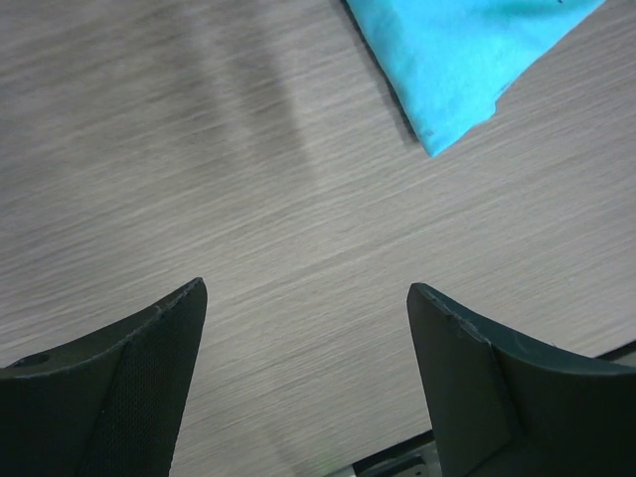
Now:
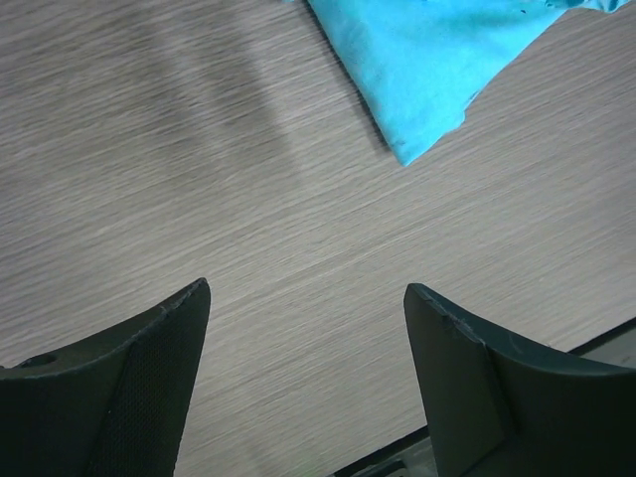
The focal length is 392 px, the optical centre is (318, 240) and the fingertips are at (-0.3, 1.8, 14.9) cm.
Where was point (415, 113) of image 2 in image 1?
[444, 104]
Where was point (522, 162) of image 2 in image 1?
[554, 157]
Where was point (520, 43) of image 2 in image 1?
[554, 34]
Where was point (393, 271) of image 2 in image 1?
[417, 263]
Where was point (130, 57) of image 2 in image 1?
[170, 45]
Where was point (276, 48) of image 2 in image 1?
[309, 38]
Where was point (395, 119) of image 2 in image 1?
[423, 109]
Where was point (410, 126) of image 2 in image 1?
[439, 117]
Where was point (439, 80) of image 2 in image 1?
[470, 70]
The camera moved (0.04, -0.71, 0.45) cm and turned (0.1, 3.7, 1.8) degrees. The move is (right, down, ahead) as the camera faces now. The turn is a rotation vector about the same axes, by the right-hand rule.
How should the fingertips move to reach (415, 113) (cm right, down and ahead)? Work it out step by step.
Same point in image 1: (444, 104)
Lens distortion: small
Corrected for the turn = (444, 104) rotated by (-0.1, -3.7, -1.8) degrees = (412, 104)
Disparity in y = 104 - 113 = -9 px, too small to triangulate
Depth by eye ≈ 20.6 cm
Right of the camera = (x - centre x) × depth / focal length = (415 - 318) × 20.6 / 392 = 5.1 cm
Down from the camera = (y - centre y) × depth / focal length = (113 - 240) × 20.6 / 392 = -6.7 cm
From the fingertips = (right, down, depth) - fingertips = (5.1, -6.7, 20.6) - (-0.3, 1.8, 14.9) = (5.4, -8.5, 5.7) cm
Between the fingers? no
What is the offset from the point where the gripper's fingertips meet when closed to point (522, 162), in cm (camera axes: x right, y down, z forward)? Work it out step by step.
Same point in image 1: (554, 157)
Lens distortion: small
Corrected for the turn = (554, 157) rotated by (-0.1, -3.7, -1.8) degrees = (518, 154)
Disparity in y = 154 - 162 = -8 px, too small to triangulate
Depth by eye ≈ 27.3 cm
Right of the camera = (x - centre x) × depth / focal length = (522 - 318) × 27.3 / 392 = 14.2 cm
Down from the camera = (y - centre y) × depth / focal length = (162 - 240) × 27.3 / 392 = -5.4 cm
From the fingertips = (right, down, depth) - fingertips = (14.2, -5.4, 27.3) - (-0.3, 1.8, 14.9) = (14.5, -7.2, 12.4) cm
Between the fingers? no
